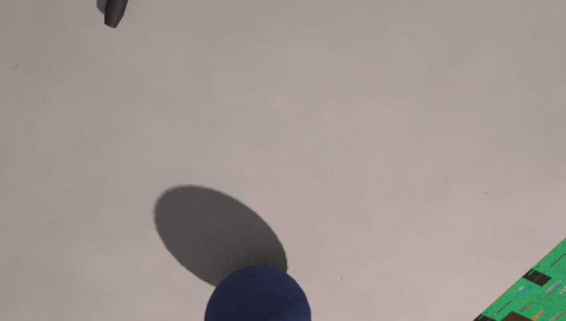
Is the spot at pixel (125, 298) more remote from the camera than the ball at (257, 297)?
Yes
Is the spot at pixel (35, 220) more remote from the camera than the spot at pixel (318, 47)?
Yes
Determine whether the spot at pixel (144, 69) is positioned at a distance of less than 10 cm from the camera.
No
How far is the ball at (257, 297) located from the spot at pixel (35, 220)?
About 15.4 cm
